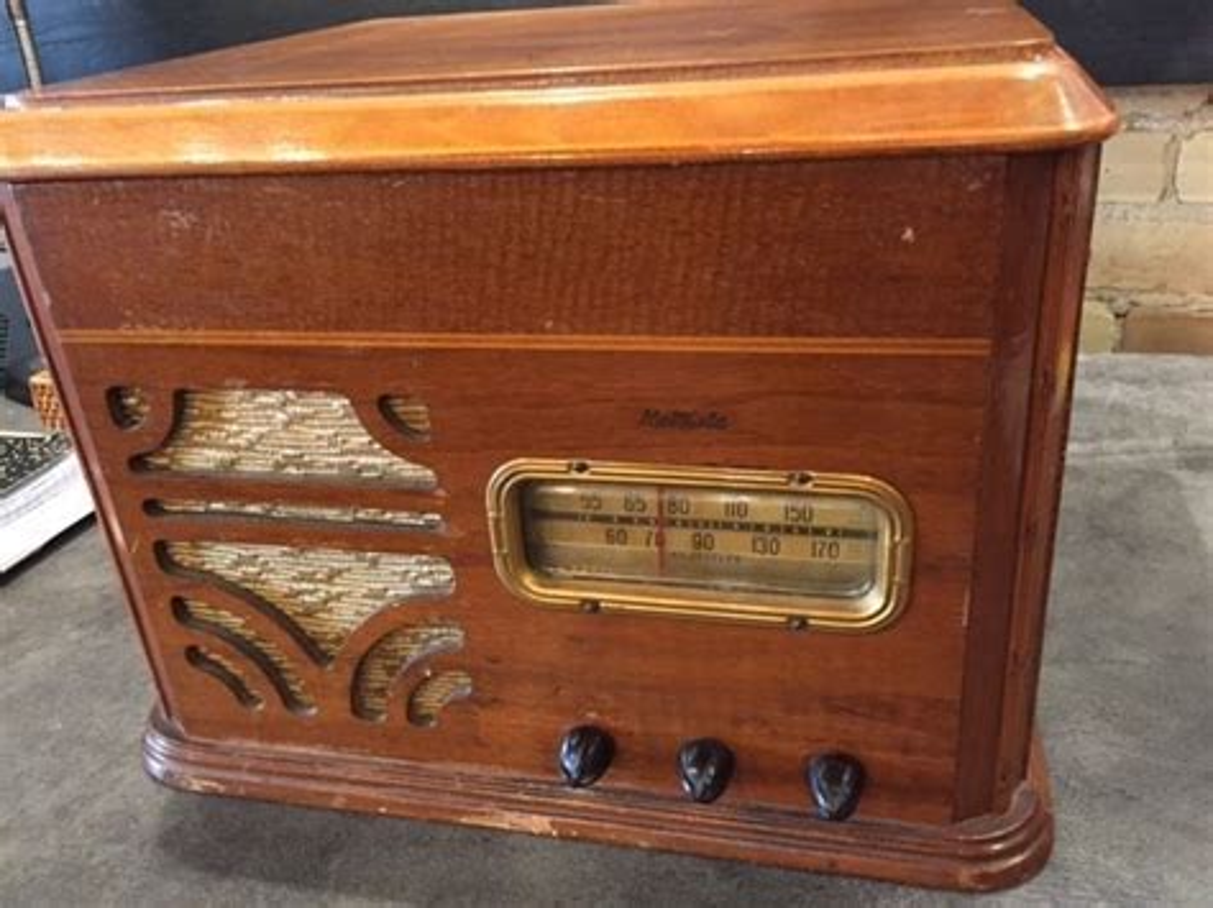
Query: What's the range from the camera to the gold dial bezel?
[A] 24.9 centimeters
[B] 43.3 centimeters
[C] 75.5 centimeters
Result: C
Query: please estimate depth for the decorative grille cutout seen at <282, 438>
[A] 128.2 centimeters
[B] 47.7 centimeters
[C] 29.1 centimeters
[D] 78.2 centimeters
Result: D
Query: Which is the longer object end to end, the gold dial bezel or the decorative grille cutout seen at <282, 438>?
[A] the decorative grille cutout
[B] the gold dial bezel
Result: B
